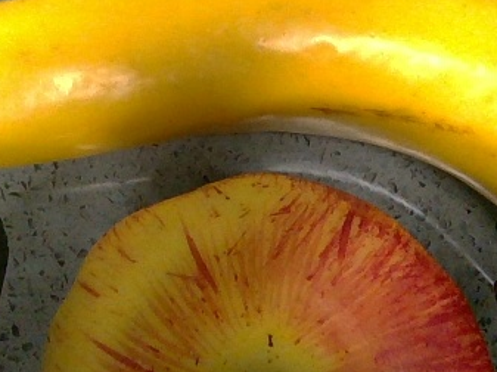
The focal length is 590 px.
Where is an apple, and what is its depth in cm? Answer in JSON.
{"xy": [272, 331], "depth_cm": 7.4}
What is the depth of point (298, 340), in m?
0.073
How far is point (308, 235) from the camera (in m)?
0.078
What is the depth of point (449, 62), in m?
0.109
